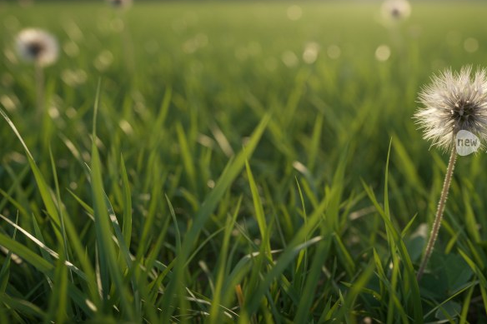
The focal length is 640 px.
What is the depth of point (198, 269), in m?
0.37
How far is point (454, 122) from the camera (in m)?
0.29
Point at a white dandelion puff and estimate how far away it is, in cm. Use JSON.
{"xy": [455, 117], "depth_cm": 29.5}
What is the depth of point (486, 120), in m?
0.29
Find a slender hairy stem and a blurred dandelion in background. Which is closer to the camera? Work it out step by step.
Slender hairy stem: pixel (439, 212), depth ≈ 29.0 cm
Blurred dandelion in background: pixel (37, 57), depth ≈ 63.9 cm
Compare the depths: 29.0 < 63.9
Closer to the camera: slender hairy stem
